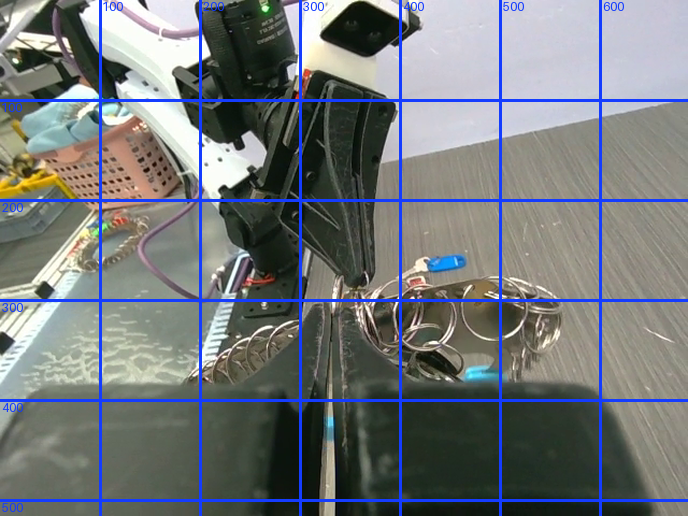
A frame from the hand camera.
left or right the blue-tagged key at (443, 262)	right
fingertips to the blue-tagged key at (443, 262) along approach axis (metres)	0.26
